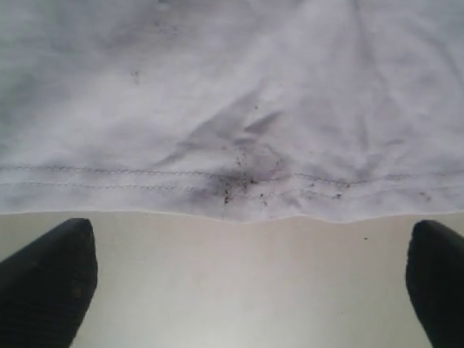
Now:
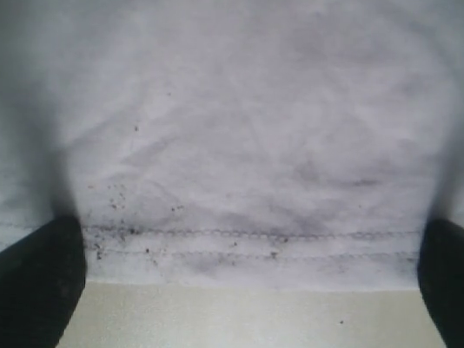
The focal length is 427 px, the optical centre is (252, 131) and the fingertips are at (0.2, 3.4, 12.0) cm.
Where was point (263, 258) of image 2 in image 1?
[331, 198]
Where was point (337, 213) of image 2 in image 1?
[378, 163]
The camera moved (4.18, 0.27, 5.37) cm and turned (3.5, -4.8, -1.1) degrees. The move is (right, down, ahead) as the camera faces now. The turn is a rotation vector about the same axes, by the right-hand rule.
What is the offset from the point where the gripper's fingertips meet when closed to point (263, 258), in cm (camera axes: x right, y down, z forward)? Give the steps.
Same point in image 1: (331, 198)
Lens distortion: small
Corrected for the turn = (331, 198) rotated by (-3.5, 4.8, 1.1) degrees = (368, 229)
Shift in x = 368 - 263 = 105 px
Pixels from centre = 368 - 252 = 116 px
Depth = (focal length * move right - pixels from centre * move ahead) / shift = (427 * 4.18 - 116 * 5.37) / 105 = (1784.86 - 622.92) / 105 = 1161.94 / 105 = 11.1 cm
Right of the camera = (x - centre x) * depth / focal length = (263 - 252) * 11.1 / 427 = 0.3 cm
Down from the camera = (y - centre y) * depth / focal length = (258 - 131) * 11.1 / 427 = 3.3 cm
Offset = (right, down, depth) - fingertips = (0.3, 3.3, 11.1) - (0.2, 3.4, 12.0) = (0.1, -0.1, -0.9) cm
Between the fingers? yes
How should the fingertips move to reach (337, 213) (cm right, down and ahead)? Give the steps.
Same point in image 1: (378, 163)
Lens distortion: small
Corrected for the turn = (378, 163) rotated by (-3.5, 4.8, 1.1) degrees = (418, 194)
Shift in x = 418 - 337 = 81 px
Pixels from centre = 418 - 252 = 166 px
Depth = (focal length * move right - pixels from centre * move ahead) / shift = (427 * 4.18 - 166 * 5.37) / 81 = (1784.86 - 891.42) / 81 = 893.44 / 81 = 11.0 cm
Right of the camera = (x - centre x) * depth / focal length = (337 - 252) * 11.0 / 427 = 2.2 cm
Down from the camera = (y - centre y) * depth / focal length = (213 - 131) * 11.0 / 427 = 2.1 cm
Offset = (right, down, depth) - fingertips = (2.2, 2.1, 11.0) - (0.2, 3.4, 12.0) = (2.0, -1.3, -1.0) cm
Between the fingers? maybe
